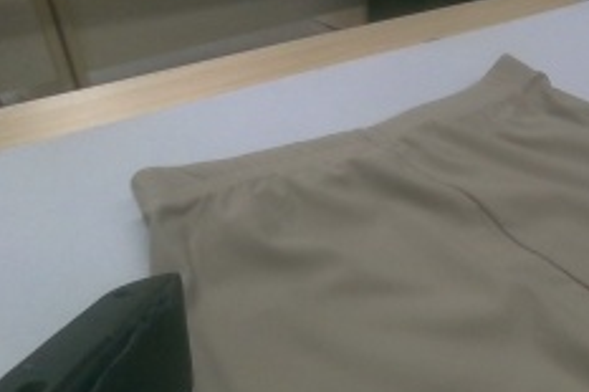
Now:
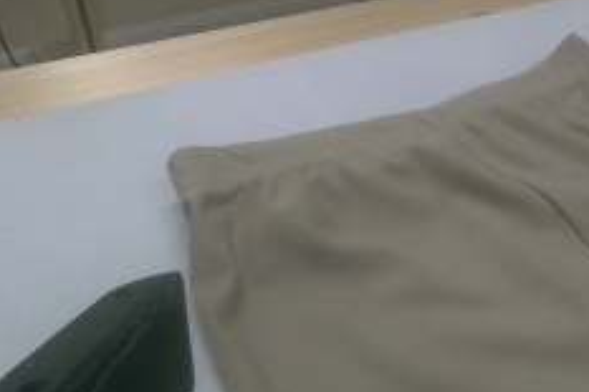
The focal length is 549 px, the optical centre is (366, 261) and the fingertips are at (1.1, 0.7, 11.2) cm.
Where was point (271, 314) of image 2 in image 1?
[226, 313]
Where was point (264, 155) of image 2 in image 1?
[218, 172]
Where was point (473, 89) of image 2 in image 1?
[416, 107]
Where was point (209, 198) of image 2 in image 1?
[166, 210]
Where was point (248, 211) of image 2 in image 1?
[203, 220]
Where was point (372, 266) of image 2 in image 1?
[314, 264]
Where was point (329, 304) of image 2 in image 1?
[275, 297]
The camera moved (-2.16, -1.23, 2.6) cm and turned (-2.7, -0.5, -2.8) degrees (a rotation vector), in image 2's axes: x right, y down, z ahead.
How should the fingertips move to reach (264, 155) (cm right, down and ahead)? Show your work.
In image 1: (218, 172)
Lens distortion: small
Without the rotation = (218, 172) rotated by (2.7, 0.5, 2.8) degrees = (227, 138)
Parallax in x = 227 − 264 = -37 px
Pixels from centre = 227 − 366 = -139 px
Depth = (focal length × move right − pixels from centre × move ahead) / parallax = (549 × (-2.16) − (-139) × 2.6) / (-37) = (-1185.84 − (-361.4)) / (-37) = -824.44 / (-37) = 22.3 cm
Right of the camera = (x − centre x) × depth / focal length = (264 − 366) × 22.3 / 549 = -4.1 cm
Down from the camera = (y − centre y) × depth / focal length = (155 − 261) × 22.3 / 549 = -4.3 cm
From the fingertips = (right, down, depth) − fingertips = (-4.1, -4.3, 22.3) − (1.1, 0.7, 11.2) = (-5.2, -5.0, 11.1) cm
Would the fingertips close on that exact spot? no
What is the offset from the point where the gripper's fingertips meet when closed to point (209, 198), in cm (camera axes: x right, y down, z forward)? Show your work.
In image 1: (166, 210)
Lens distortion: small
Without the rotation = (166, 210) rotated by (2.7, 0.5, 2.8) degrees = (174, 174)
Parallax in x = 174 − 209 = -35 px
Pixels from centre = 174 − 366 = -192 px
Depth = (focal length × move right − pixels from centre × move ahead) / parallax = (549 × (-2.16) − (-192) × 2.6) / (-35) = (-1185.84 − (-499.2)) / (-35) = -686.64 / (-35) = 19.6 cm
Right of the camera = (x − centre x) × depth / focal length = (209 − 366) × 19.6 / 549 = -5.6 cm
Down from the camera = (y − centre y) × depth / focal length = (198 − 261) × 19.6 / 549 = -2.2 cm
From the fingertips = (right, down, depth) − fingertips = (-5.6, -2.2, 19.6) − (1.1, 0.7, 11.2) = (-6.7, -2.9, 8.4) cm
Would the fingertips close on that exact spot? no
